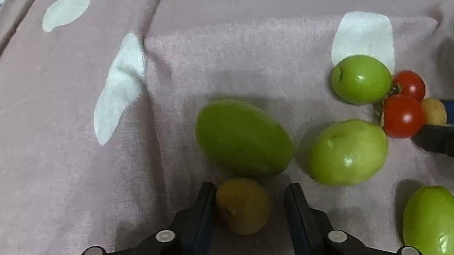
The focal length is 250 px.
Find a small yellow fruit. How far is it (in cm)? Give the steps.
Location: (242, 205)
Edge pixels: (225, 181), (261, 229)
Apparent size = sqrt((261 - 225)^2 + (229 - 181)^2) = 60 px
Physical size ≈ 2.7 cm
Distance from the camera = focal length * physical size / apparent size = 250 * 2.7 / 60 = 11.2 cm
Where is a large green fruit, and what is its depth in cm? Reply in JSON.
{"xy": [244, 138], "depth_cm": 11.1}
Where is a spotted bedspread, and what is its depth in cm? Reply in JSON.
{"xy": [254, 21], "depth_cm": 15.6}
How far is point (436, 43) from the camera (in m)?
0.173
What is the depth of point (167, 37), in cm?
14.4
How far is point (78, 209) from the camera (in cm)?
11.2
